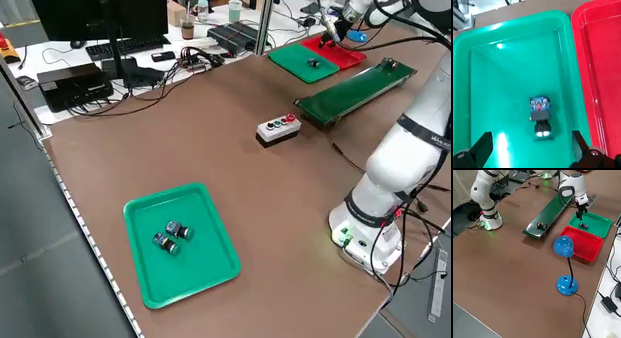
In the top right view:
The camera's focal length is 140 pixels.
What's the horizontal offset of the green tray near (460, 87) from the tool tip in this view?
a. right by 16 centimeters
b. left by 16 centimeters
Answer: b.
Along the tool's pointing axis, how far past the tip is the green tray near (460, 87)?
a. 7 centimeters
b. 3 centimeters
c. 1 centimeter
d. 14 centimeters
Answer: d.
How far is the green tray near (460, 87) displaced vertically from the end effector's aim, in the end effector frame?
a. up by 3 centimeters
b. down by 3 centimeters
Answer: a.
